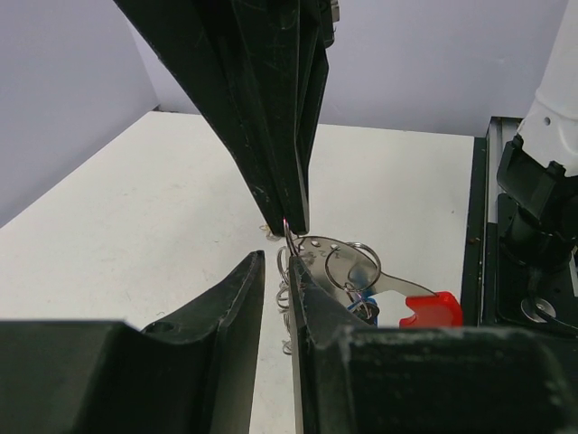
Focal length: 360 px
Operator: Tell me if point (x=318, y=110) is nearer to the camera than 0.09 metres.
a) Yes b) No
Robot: b) No
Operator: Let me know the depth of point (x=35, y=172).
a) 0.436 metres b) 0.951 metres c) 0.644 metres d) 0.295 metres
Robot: c) 0.644 metres
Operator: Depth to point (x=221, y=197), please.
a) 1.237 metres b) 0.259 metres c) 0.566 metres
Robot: c) 0.566 metres
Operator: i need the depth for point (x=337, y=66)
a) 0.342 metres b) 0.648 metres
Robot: b) 0.648 metres
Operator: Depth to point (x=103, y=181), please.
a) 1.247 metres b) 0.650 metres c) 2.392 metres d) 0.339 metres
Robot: b) 0.650 metres
